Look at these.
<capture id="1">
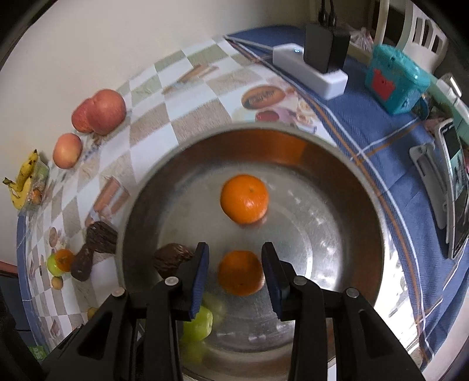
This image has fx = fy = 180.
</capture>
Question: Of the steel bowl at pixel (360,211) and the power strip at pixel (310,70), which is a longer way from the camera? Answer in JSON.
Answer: {"value": "power strip"}

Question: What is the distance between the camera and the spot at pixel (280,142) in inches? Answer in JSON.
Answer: {"value_in": 5.7}

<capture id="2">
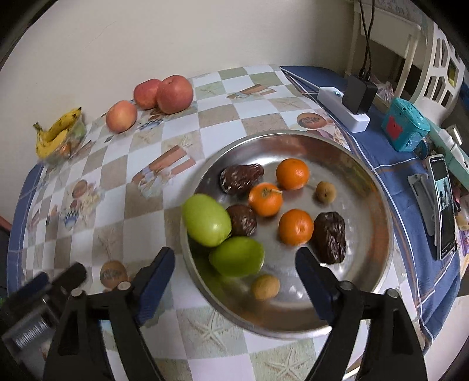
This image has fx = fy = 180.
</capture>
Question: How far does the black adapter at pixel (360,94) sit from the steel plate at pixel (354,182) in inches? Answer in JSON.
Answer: {"value_in": 6.1}

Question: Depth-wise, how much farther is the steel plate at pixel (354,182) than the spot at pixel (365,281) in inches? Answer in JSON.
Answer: {"value_in": 2.2}

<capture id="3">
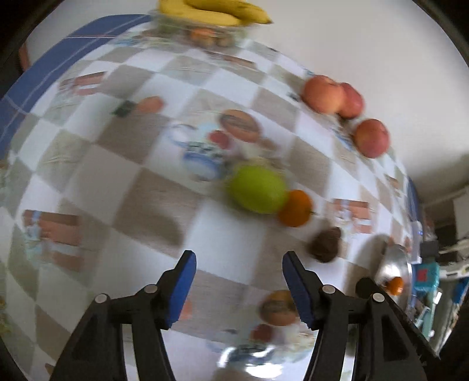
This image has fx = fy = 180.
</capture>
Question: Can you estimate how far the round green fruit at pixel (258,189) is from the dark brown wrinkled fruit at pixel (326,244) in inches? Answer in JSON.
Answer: {"value_in": 3.5}

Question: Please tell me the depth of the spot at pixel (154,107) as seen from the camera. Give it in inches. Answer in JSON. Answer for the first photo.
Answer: {"value_in": 8.8}

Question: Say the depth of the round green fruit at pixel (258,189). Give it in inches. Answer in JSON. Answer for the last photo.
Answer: {"value_in": 5.6}

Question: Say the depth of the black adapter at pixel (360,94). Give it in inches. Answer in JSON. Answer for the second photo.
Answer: {"value_in": 7.7}

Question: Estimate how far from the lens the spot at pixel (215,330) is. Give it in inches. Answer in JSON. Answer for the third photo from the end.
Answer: {"value_in": 5.2}

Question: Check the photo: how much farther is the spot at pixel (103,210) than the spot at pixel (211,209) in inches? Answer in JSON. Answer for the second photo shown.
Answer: {"value_in": 3.0}

